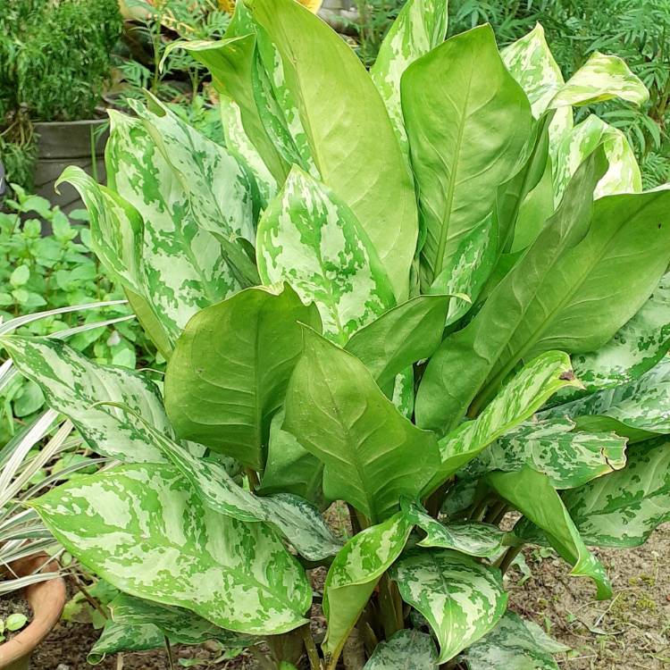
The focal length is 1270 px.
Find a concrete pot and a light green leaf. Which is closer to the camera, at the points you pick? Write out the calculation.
Concrete pot: pixel (67, 154), depth ≈ 298.4 cm
Light green leaf: pixel (179, 548), depth ≈ 106.4 cm
Compare the depths: 106.4 < 298.4
Closer: light green leaf
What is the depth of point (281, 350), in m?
1.031
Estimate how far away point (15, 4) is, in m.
2.930
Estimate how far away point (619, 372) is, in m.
1.126
